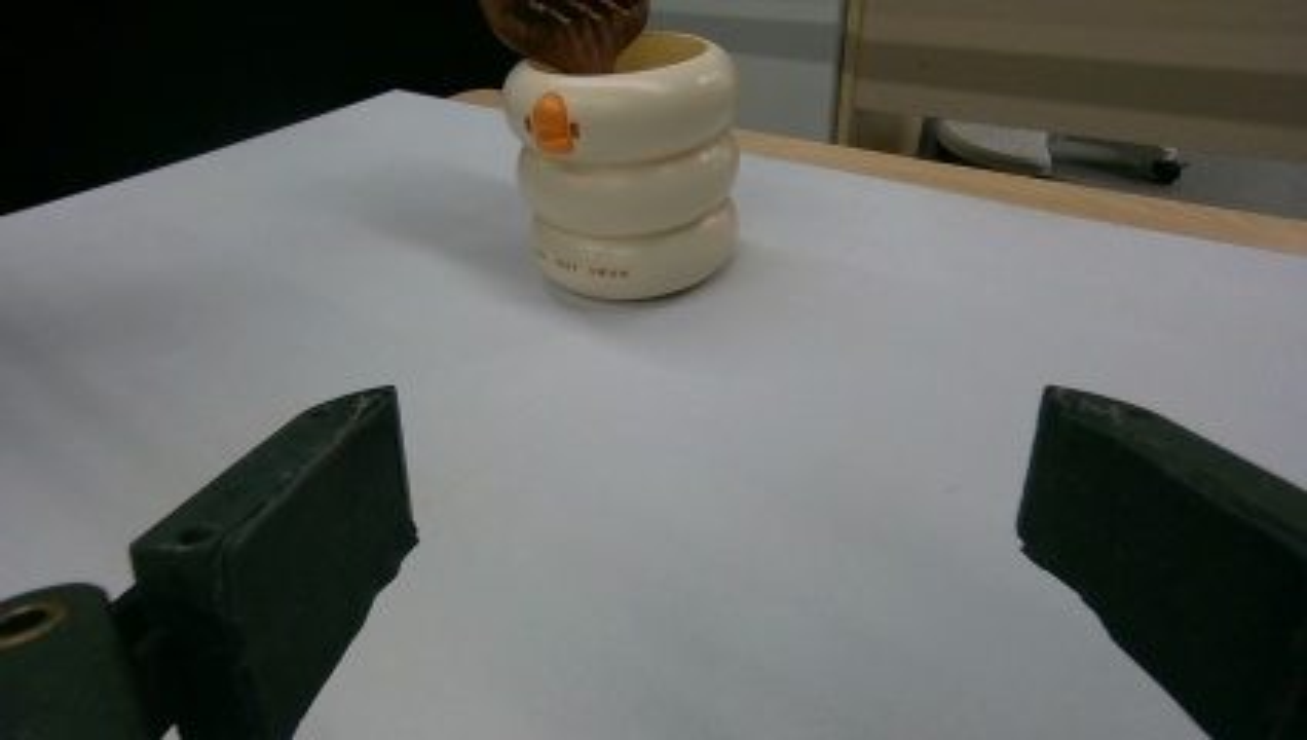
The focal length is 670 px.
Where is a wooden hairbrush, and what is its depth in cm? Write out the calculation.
Position in the image: (568, 35)
Edge pixels: (500, 37), (633, 37)
Apparent size = 633 − 500 = 133 px
True size ≈ 5.6 cm
Distance from the camera = focal length × true size ÷ apparent size = 670 × 5.6 ÷ 133 = 28.2 cm
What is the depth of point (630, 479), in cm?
22.6
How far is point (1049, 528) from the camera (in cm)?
8.8
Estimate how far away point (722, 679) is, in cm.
16.9
